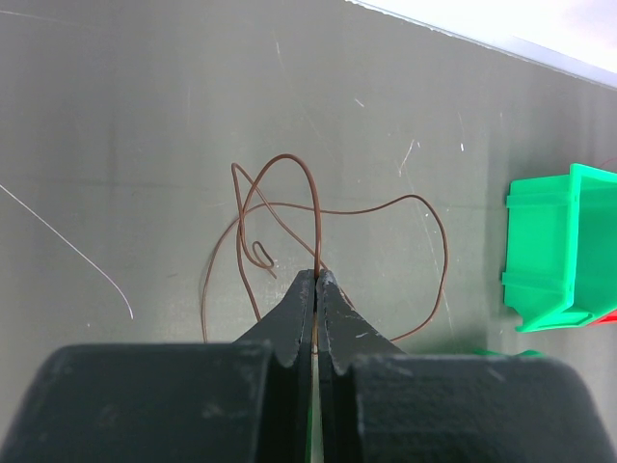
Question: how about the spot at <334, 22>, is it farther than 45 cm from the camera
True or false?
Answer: false

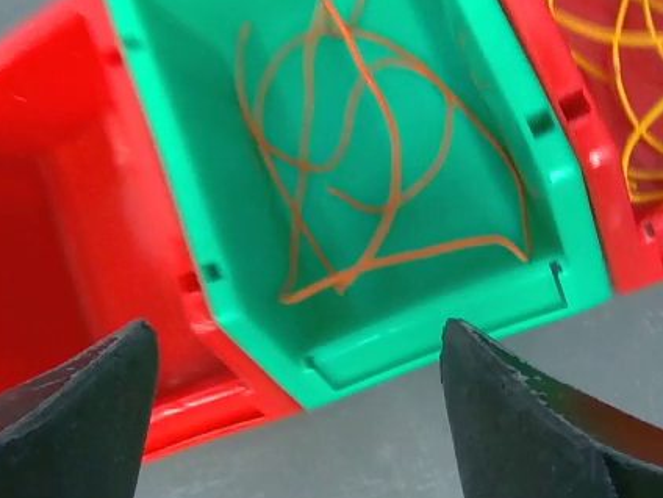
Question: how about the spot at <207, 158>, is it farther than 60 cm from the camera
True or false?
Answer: false

